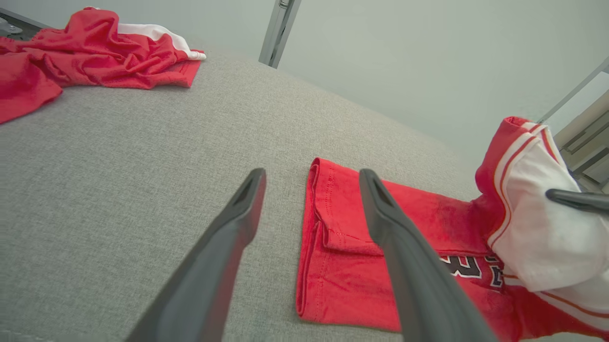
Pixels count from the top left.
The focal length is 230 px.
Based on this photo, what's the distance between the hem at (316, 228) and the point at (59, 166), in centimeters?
Best guess: 20.6 centimeters.

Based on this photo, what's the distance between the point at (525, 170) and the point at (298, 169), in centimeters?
Best guess: 21.9 centimeters.

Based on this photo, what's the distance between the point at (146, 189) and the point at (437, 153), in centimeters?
Best guess: 46.7 centimeters.

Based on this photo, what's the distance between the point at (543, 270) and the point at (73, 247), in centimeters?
Best guess: 37.6 centimeters.

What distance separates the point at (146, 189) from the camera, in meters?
It's roughly 0.180 meters from the lens.

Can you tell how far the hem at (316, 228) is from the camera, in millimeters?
Maybe 204 millimeters.

